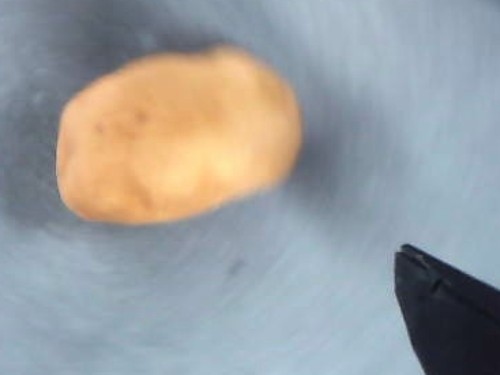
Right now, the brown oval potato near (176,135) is 0.085m from the gripper tips.
